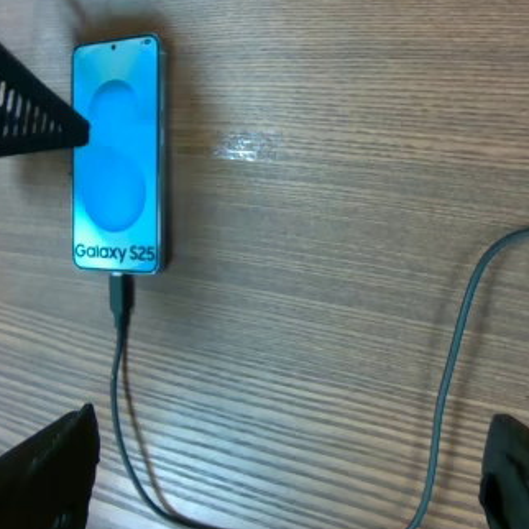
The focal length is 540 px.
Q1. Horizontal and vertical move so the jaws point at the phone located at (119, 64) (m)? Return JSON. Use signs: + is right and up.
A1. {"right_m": -0.107, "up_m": 0.035}

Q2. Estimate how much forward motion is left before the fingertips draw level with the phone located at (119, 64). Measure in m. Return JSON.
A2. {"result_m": 0.270}

